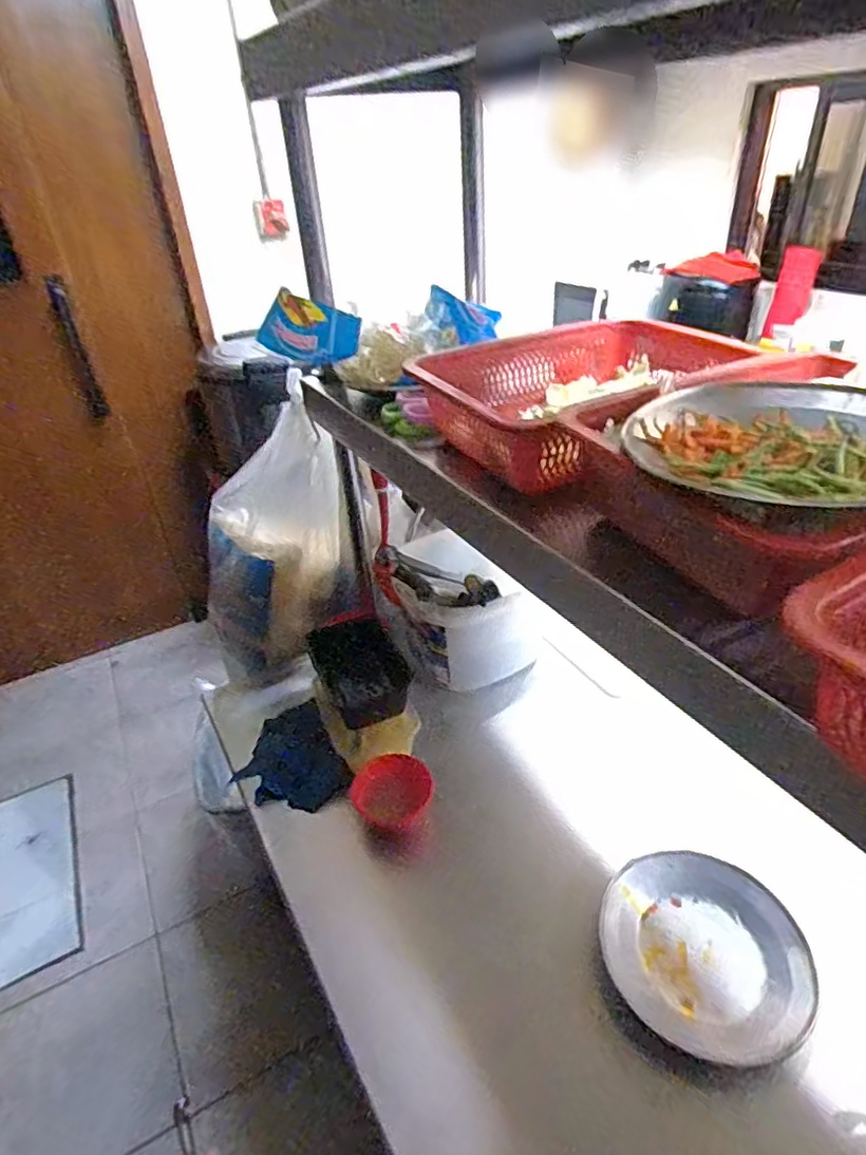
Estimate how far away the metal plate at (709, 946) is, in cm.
65.1
